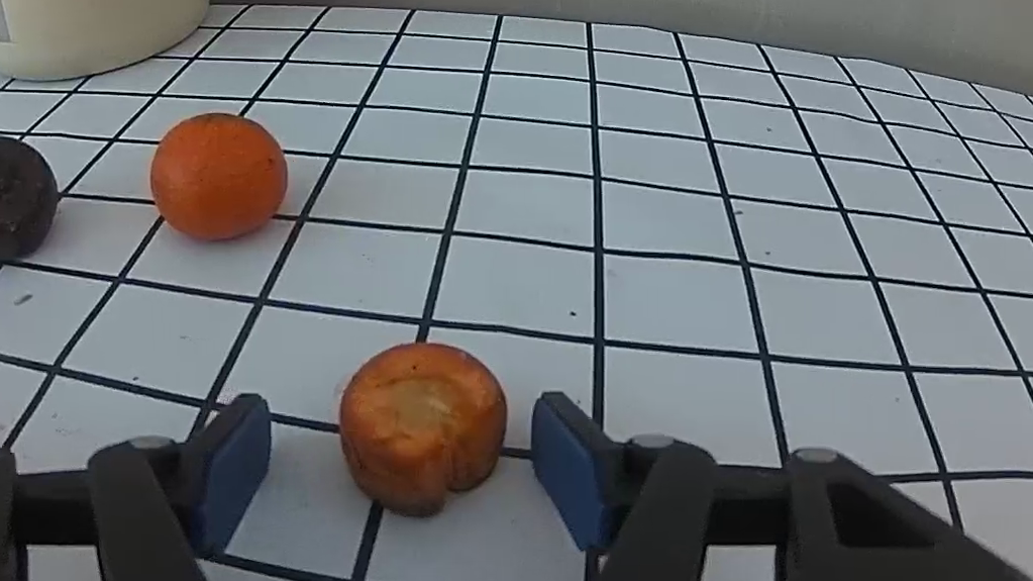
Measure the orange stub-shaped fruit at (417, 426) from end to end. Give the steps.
Real span: about 3.6 cm
Endpoints: (350, 469), (495, 378)
Span in the image = sqrt((495 - 350)^2 + (469 - 378)^2) = 171 px
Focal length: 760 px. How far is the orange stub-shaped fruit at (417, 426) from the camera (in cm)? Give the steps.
Depth = focal length * real span / span in the image = 760 * 3.6 / 171 = 16.0 cm
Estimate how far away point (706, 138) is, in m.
0.282
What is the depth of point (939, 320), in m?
0.193
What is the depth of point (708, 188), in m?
0.253
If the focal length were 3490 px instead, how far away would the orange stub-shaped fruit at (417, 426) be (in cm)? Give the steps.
Depth = focal length * real span / span in the image = 3490 * 3.6 / 171 = 73.5 cm
